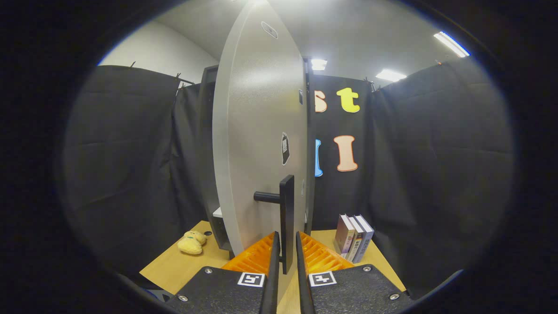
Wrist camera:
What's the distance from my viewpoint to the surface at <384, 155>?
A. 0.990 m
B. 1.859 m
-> A
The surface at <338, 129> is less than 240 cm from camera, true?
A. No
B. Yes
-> B
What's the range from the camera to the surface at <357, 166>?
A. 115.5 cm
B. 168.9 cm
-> A
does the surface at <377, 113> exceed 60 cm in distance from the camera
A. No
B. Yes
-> B
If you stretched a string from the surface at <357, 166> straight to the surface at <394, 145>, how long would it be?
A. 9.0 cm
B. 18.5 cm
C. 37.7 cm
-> C
